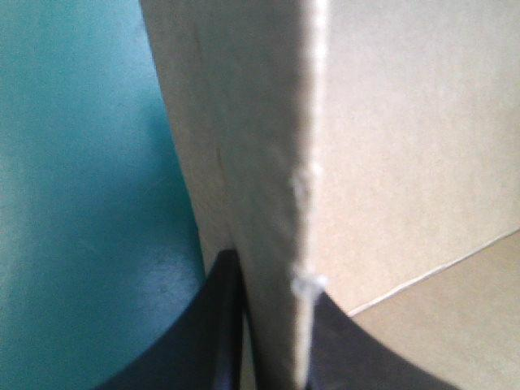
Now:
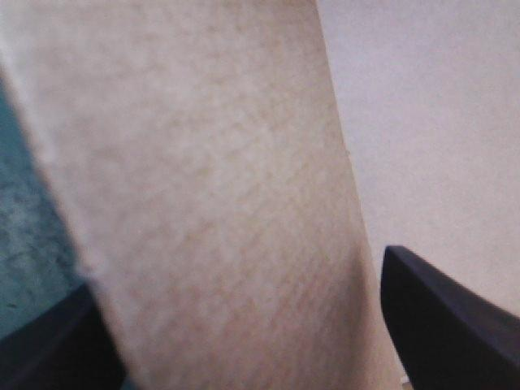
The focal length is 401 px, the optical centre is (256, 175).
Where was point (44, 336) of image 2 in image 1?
on the gripper
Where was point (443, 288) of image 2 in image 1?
on the gripper
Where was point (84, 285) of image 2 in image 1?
on the gripper
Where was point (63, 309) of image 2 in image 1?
on the gripper
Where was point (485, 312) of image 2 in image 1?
on the gripper
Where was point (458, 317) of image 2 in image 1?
on the gripper
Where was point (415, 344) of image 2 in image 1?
on the gripper
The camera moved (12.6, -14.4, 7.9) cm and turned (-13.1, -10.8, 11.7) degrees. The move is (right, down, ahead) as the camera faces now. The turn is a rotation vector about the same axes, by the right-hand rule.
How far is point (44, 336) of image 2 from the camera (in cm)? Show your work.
Same point in image 1: it moves with the camera, so can't triangulate
Estimated depth ≈ 7.6 cm
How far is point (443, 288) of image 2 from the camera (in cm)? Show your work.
Same point in image 1: it moves with the camera, so can't triangulate
Estimated depth ≈ 9.1 cm
